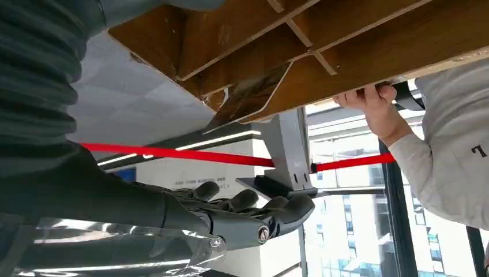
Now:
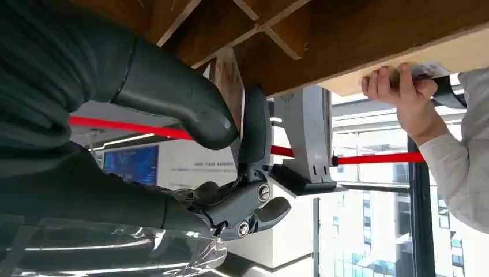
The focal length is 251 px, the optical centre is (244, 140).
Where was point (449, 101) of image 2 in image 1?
[410, 105]
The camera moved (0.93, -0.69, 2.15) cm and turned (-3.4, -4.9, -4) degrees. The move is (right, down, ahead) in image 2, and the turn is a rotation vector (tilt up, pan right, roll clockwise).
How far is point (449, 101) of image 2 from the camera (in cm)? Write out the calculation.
Match in image 1: (410, 105)
Lens distortion: small
Without the rotation = (410, 105) rotated by (3.4, 4.9, 4) degrees = (447, 100)
Shift in x = 447 − 449 = -2 px, too small to triangulate
Estimated depth ≈ 83.8 cm
